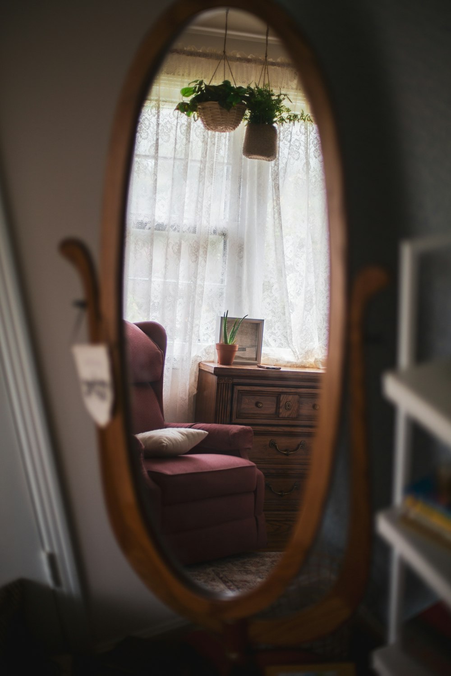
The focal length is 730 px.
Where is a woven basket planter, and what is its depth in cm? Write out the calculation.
Position in the image: (220, 116)
Endpoints: (197, 114), (242, 117)
Span in pixels = sqrt((242 - 197)^2 + (117 - 114)^2) = 45 px
Actual span: about 24.1 cm
Depth = focal length * actual span / span in pixels = 730 * 24.1 / 45 = 391.0 cm
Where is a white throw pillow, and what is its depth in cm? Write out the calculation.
Position in the image: (170, 440)
Endpoints: (143, 445), (206, 435)
Span in pixels = sqrt((206 - 143)^2 + (445 - 435)^2) = 64 px
Actual span: about 31.2 cm
Depth = focal length * actual span / span in pixels = 730 * 31.2 / 64 = 355.9 cm
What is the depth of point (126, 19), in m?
2.446
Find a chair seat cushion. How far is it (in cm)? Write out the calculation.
Position in the image: (201, 476)
Endpoints: (149, 476), (256, 476)
Span in pixels = 256 - 149 = 107 px
Actual span: about 51.3 cm
Depth = focal length * actual span / span in pixels = 730 * 51.3 / 107 = 350.0 cm
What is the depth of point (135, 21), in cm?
245.1
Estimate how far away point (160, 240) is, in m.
4.746
